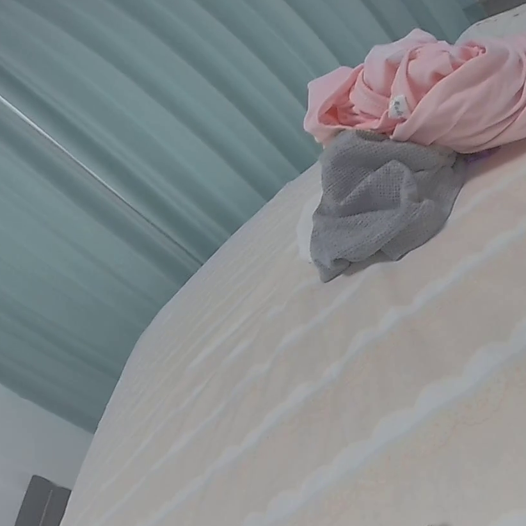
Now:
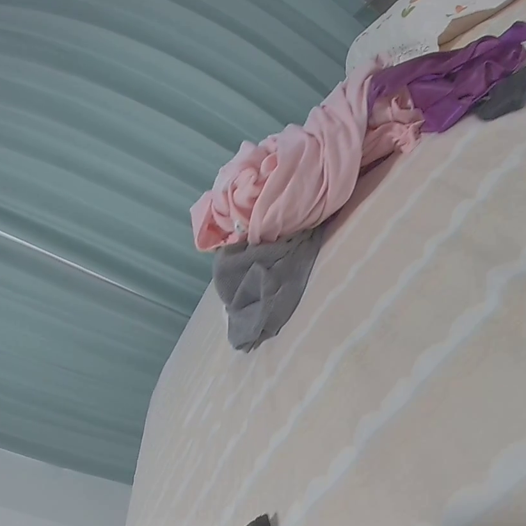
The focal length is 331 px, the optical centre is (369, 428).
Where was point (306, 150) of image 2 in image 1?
[511, 59]
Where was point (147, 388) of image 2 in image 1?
[134, 332]
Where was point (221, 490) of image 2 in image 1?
[270, 460]
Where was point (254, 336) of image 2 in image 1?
[365, 252]
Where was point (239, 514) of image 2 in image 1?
[318, 508]
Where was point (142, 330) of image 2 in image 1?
[146, 266]
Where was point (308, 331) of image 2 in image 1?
[486, 255]
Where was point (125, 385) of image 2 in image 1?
[111, 322]
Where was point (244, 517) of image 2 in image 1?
[338, 515]
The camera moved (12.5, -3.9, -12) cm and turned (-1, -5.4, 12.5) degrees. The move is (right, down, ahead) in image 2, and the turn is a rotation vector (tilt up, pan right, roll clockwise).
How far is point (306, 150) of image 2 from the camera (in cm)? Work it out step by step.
Same point in image 1: (511, 59)
Lens distortion: too large to triangulate
Estimated depth ≈ 27.0 cm
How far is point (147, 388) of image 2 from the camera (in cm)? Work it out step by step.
Same point in image 1: (134, 332)
Lens distortion: too large to triangulate
Estimated depth ≈ 178.6 cm
